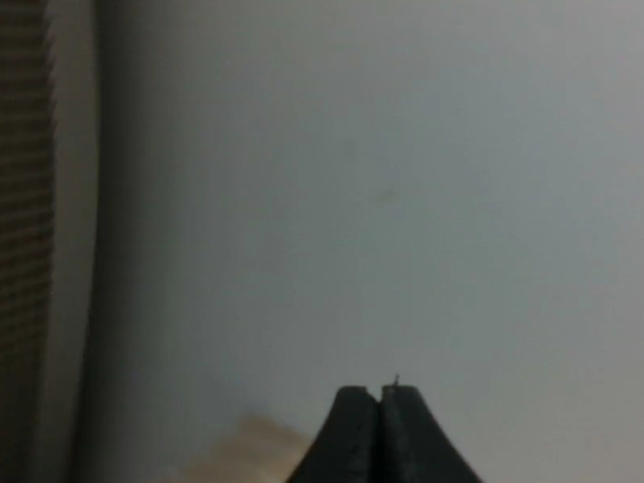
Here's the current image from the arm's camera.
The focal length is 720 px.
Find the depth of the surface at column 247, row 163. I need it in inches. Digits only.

25.4

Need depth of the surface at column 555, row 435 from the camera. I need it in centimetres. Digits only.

55.6

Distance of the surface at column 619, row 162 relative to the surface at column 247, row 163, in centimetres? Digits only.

31.4

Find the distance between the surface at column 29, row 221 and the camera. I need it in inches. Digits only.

26.4

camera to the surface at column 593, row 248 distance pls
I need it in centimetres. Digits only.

50.7

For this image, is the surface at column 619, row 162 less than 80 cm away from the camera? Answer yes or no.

Yes

